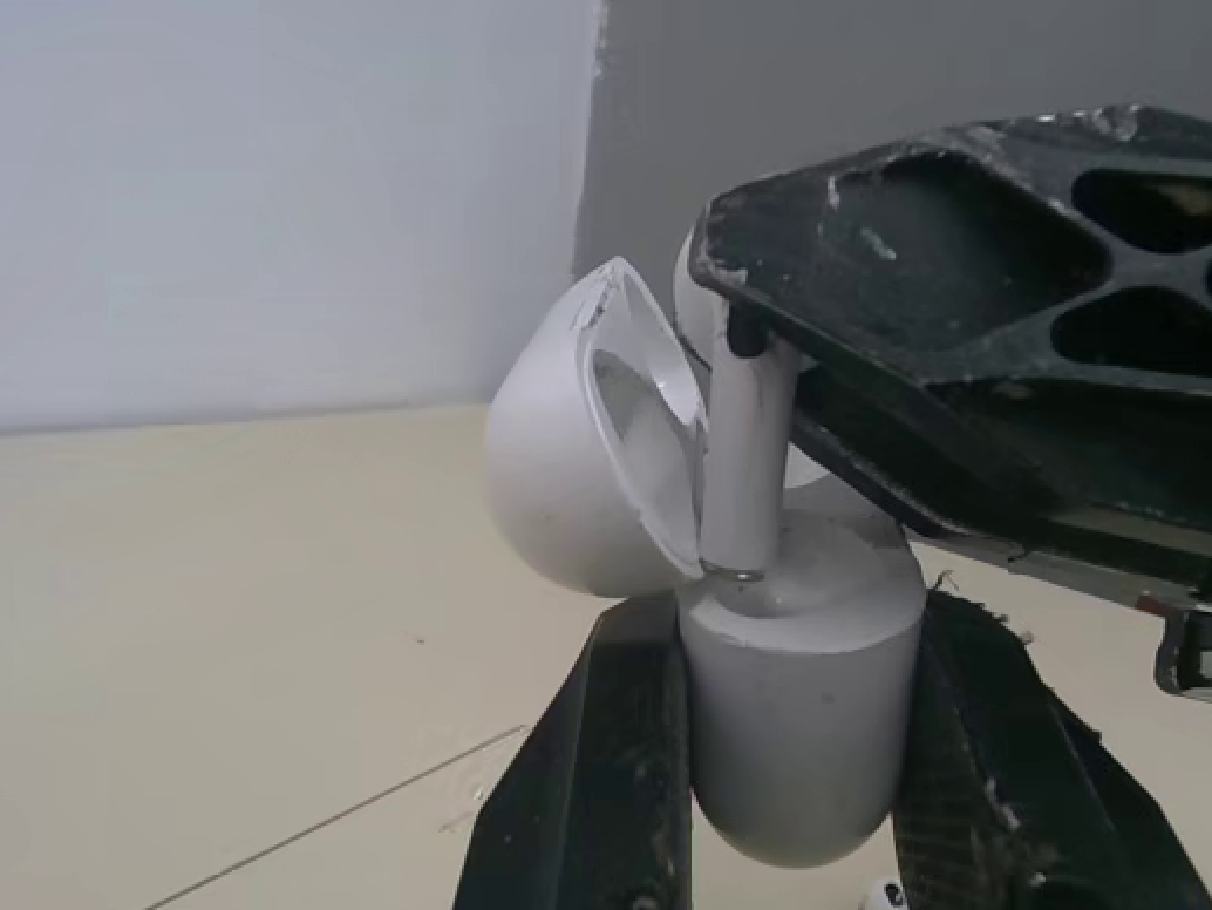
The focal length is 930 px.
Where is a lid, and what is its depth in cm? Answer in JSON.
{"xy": [575, 437], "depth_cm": 7.1}
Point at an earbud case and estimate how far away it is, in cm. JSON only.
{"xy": [798, 718], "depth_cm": 7.3}
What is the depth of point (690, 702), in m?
0.078
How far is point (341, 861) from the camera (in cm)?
22.8
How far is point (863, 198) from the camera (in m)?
0.064
